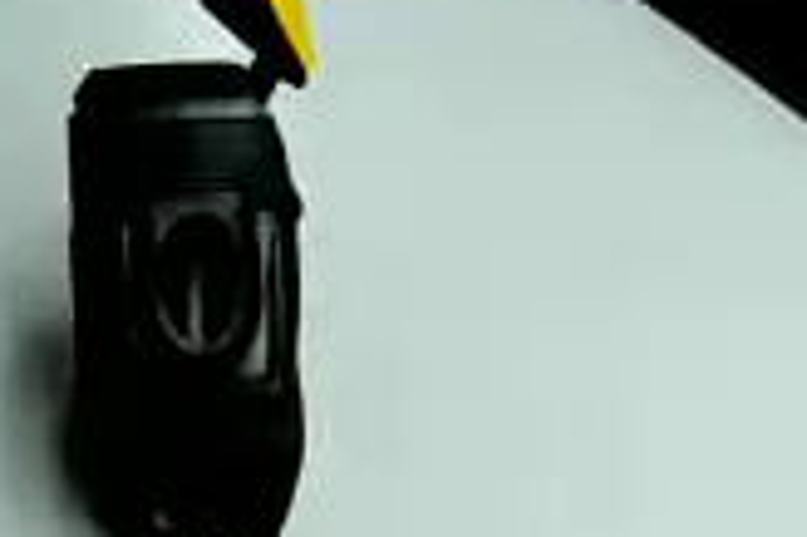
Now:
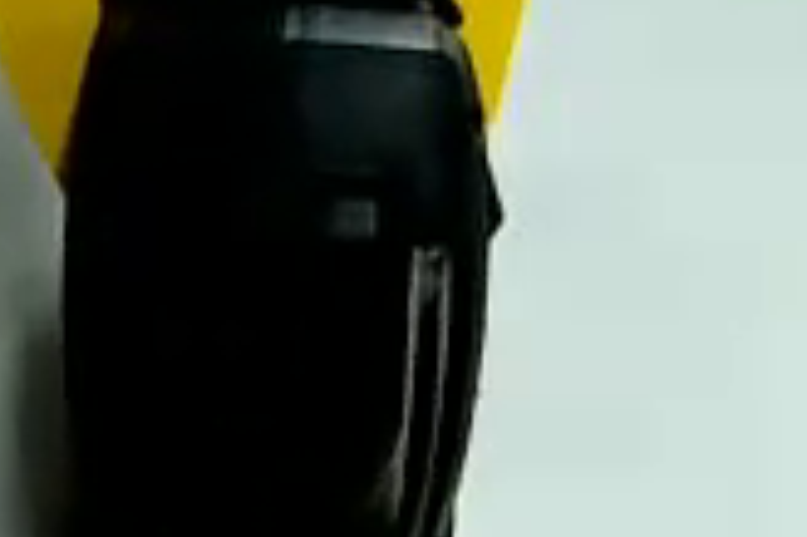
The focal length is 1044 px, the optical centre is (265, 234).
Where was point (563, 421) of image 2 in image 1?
[360, 360]
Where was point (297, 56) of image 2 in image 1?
[185, 126]
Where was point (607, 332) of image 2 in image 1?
[385, 305]
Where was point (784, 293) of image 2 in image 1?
[514, 268]
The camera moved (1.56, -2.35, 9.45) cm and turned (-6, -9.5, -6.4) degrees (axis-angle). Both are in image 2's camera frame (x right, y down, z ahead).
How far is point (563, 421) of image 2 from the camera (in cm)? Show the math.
Match in image 1: (360, 360)
Lens distortion: too large to triangulate
Estimated depth ≈ 18.4 cm
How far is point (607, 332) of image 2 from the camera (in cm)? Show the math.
Match in image 1: (385, 305)
Lens distortion: too large to triangulate
Estimated depth ≈ 20.2 cm
